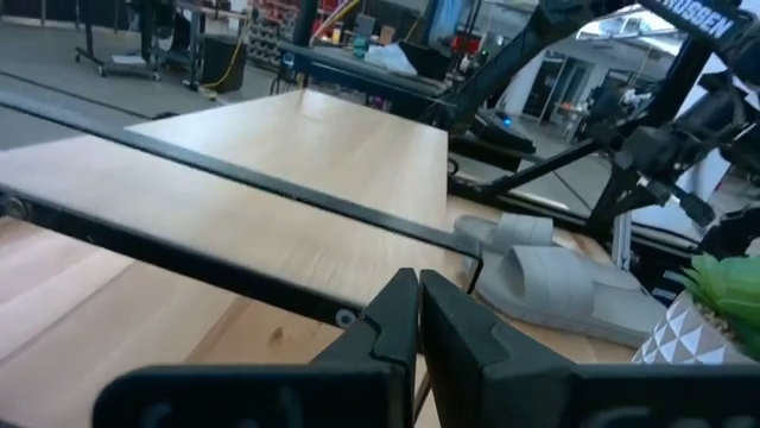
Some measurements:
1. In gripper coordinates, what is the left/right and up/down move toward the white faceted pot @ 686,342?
right by 0.198 m, down by 0.115 m
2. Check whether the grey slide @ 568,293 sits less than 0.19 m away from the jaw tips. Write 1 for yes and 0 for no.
0
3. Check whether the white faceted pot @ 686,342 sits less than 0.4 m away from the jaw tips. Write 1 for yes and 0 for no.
1
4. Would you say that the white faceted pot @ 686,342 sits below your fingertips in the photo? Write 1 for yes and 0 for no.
1
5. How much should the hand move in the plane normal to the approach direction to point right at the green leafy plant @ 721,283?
right by 0.233 m, down by 0.083 m
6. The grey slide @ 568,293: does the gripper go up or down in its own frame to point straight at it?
down
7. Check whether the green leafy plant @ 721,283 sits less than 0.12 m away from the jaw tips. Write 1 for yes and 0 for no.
0
